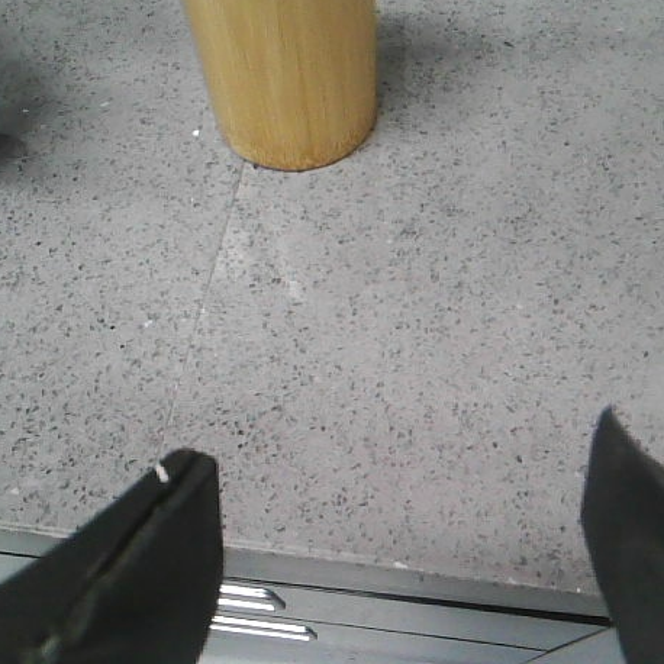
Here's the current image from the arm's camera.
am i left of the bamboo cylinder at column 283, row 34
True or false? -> False.
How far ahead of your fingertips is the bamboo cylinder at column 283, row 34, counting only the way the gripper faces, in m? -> It's 0.196 m.
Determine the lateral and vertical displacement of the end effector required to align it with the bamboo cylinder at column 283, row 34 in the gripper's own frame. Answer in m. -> Move the gripper 0.043 m left and 0.070 m up.
